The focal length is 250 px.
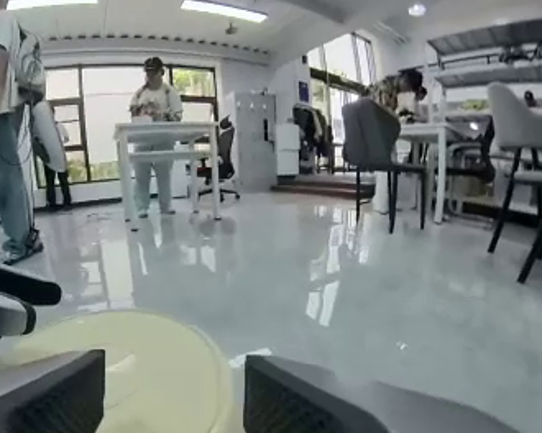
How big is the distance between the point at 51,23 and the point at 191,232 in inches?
151.66

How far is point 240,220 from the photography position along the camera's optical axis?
2.017 meters

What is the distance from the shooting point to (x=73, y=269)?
857 mm

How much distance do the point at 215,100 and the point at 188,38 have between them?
1312 millimetres

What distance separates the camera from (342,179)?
4136mm

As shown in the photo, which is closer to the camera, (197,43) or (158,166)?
(158,166)

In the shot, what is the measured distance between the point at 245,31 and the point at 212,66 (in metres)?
0.973

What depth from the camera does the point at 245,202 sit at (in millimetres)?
3185

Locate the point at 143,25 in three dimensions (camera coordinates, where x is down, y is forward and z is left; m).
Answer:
(-3.129, 3.101, 1.713)

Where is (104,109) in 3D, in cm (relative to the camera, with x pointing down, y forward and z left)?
(-199.1, 350.1, 272.3)

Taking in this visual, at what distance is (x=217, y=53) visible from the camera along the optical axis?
4.312 metres

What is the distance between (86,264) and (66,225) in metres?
1.411

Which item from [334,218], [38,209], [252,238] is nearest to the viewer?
[252,238]

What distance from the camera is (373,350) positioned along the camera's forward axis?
55.1cm

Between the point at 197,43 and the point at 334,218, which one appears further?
the point at 197,43

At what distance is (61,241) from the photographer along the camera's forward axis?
1.298 m

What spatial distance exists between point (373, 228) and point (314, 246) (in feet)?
2.226

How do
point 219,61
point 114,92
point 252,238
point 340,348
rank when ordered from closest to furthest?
point 340,348, point 252,238, point 114,92, point 219,61

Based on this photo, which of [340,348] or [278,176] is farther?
[278,176]

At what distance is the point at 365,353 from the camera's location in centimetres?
53.9

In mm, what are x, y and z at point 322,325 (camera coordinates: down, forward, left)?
(276, 642, -146)

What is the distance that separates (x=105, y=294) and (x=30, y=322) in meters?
0.711

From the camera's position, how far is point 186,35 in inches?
147.44
